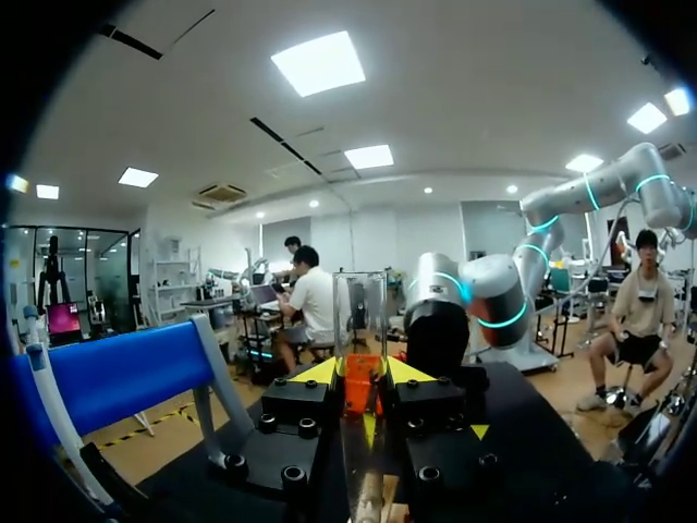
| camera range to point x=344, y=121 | 2091 millimetres |
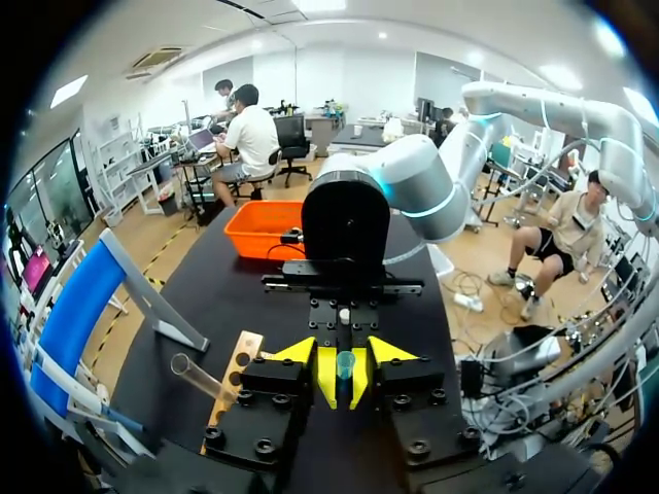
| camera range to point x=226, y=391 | 201 millimetres |
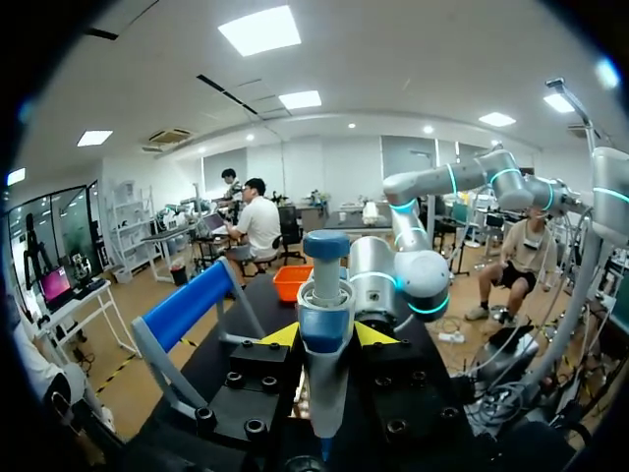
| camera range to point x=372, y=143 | 4907 millimetres |
